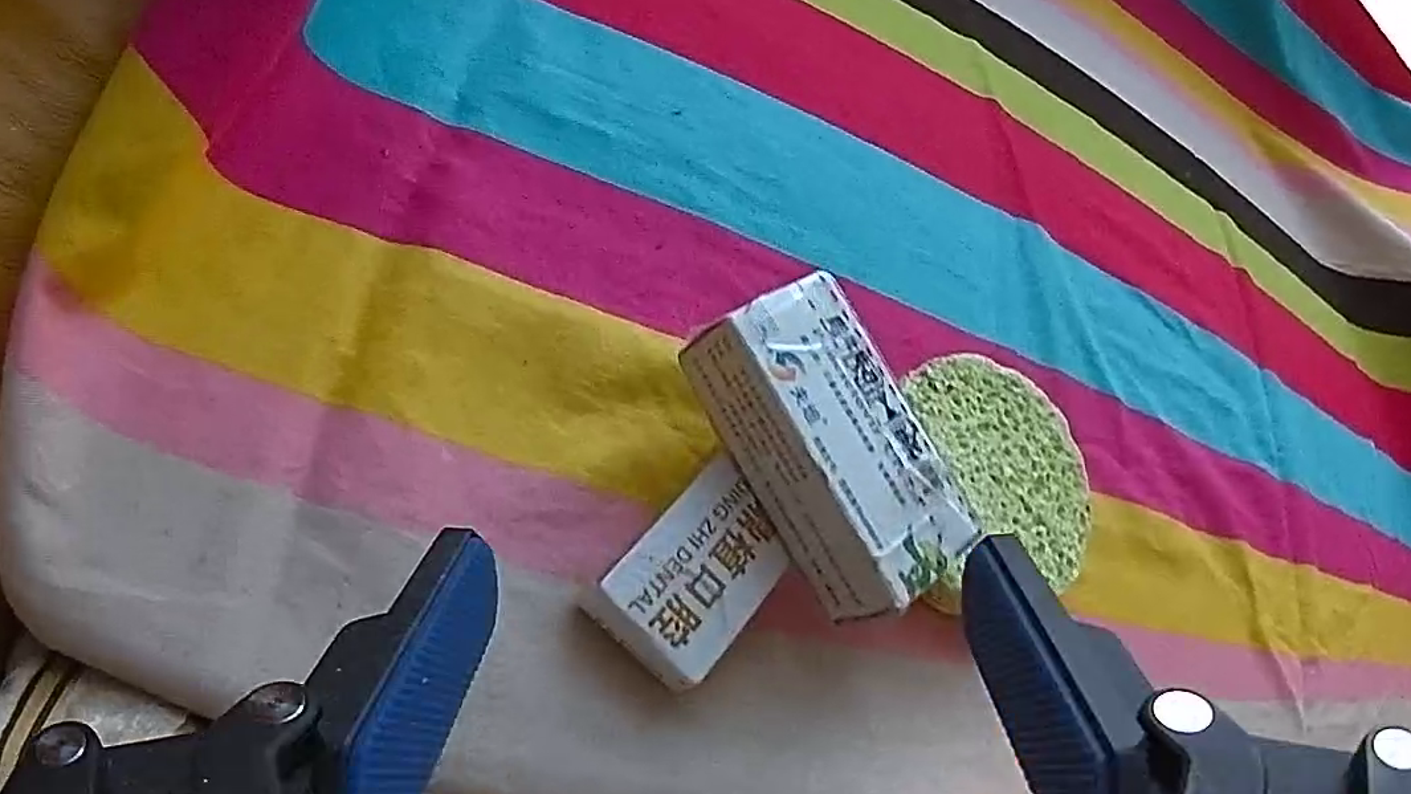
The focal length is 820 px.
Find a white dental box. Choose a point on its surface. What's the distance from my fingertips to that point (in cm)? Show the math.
Where the fingertips would meet: at (722, 539), depth ~ 13.1 cm
White dental box: at (688, 586), depth ~ 16.6 cm
Forward = object depth - fingertip depth = 16.6 - 13.1 = 3.5 cm
Right of the fingertips ~ -0.7 cm
Down from the fingertips ~ 2.0 cm
Total distance = sqrt(forward**2 + right**2 + down**2) = sqrt(3.5**2 + (-0.7)**2 + 2.0**2) = 4.1 cm
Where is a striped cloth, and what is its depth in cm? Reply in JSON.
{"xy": [604, 96], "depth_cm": 23.9}
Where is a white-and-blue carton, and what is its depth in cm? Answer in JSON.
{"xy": [832, 457], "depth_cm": 16.6}
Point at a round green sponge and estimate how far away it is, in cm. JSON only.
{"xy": [1007, 468], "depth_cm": 22.3}
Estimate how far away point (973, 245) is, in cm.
28.5
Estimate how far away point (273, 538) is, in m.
0.145
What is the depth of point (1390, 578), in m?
0.357
